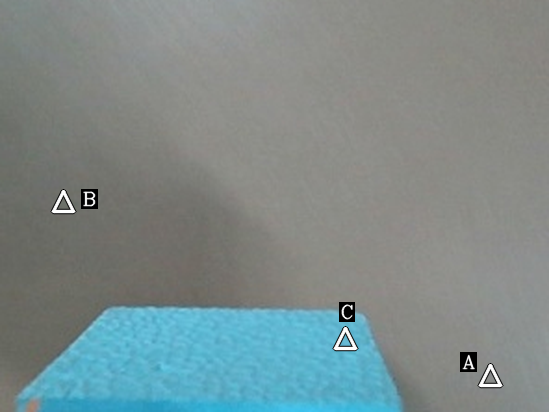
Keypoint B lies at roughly 22.5 cm from the camera.
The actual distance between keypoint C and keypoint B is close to 11.6 cm.
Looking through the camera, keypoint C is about 14.6 cm away.
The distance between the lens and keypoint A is 22.4 cm.
